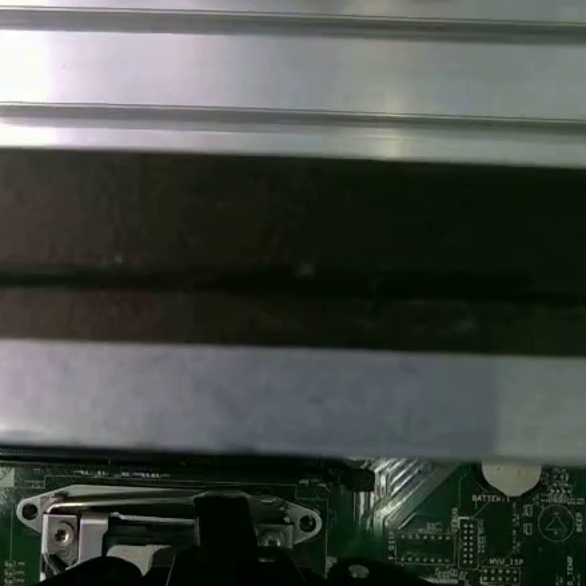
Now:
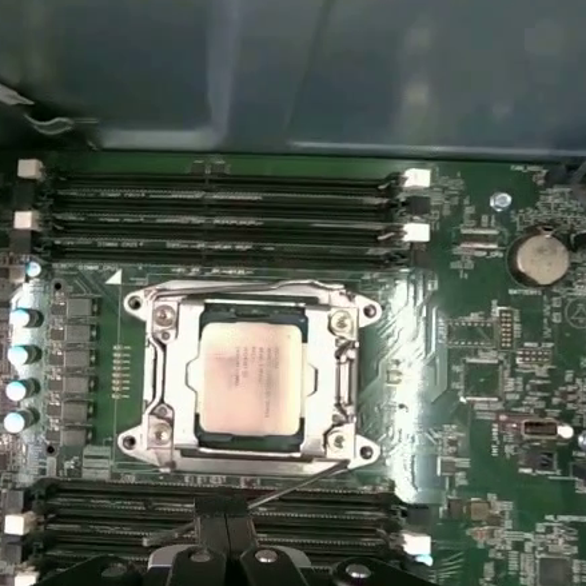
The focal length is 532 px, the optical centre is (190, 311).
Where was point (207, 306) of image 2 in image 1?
[113, 522]
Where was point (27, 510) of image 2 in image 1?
out of view
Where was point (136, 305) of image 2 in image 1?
[31, 513]
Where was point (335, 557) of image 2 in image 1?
out of view
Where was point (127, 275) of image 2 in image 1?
[21, 477]
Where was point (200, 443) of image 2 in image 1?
out of view
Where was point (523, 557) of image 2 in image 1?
out of view
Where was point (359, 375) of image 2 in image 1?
out of view
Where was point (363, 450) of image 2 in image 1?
out of view
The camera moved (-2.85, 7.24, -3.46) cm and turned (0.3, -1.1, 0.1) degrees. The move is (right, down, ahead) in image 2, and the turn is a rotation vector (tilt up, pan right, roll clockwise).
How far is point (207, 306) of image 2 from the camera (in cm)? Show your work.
In image 1: (113, 522)
Lens distortion: small
With the camera's turn undone = (113, 522) rotated by (-0.3, 1.1, -0.1) degrees = (124, 525)
Shift in y = 525 - 306 = 219 px
Pixels from centre = 525 - 311 = 214 px
Depth = (focal length * move down - pixels from centre * move ahead) / shift = (532 * 7.24 - 214 * (-3.46)) / 219 = (3851.68 - (-740.44)) / 219 = 4592.12 / 219 = 21.0 cm
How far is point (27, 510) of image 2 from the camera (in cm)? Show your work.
In image 1: out of view, so can't triangulate
Depth ~ 19.7 cm
